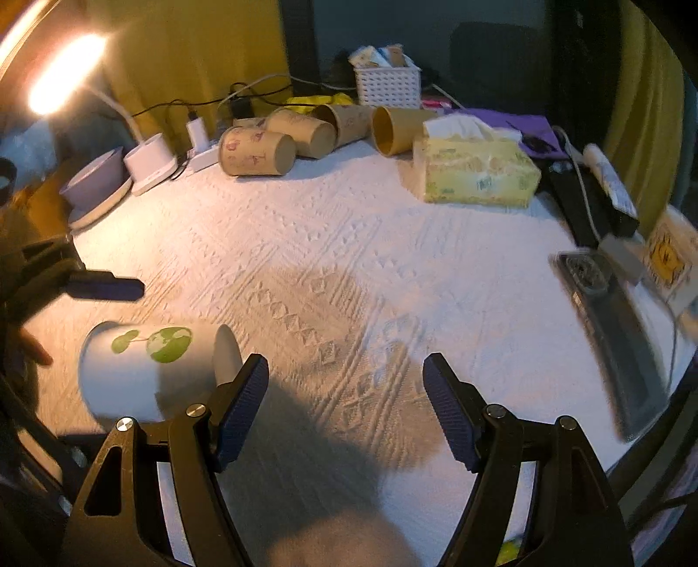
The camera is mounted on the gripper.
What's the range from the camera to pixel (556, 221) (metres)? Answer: Measured from the camera, pixel (556, 221) is 0.212 m away.
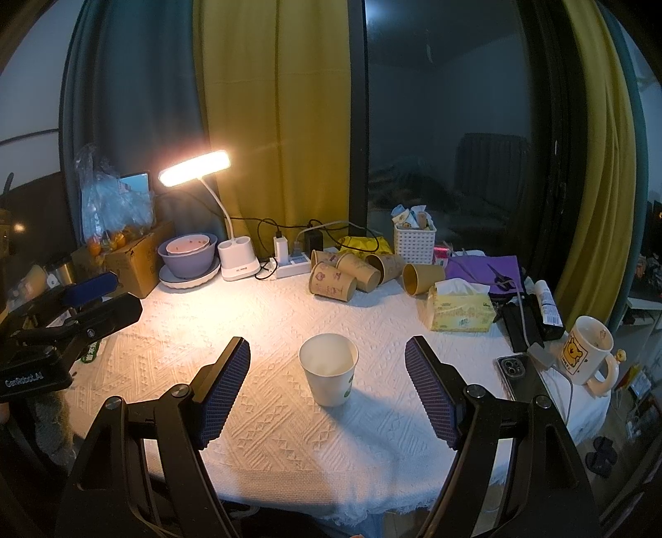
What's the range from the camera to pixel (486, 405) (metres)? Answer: Measured from the camera, pixel (486, 405) is 0.061 m away.
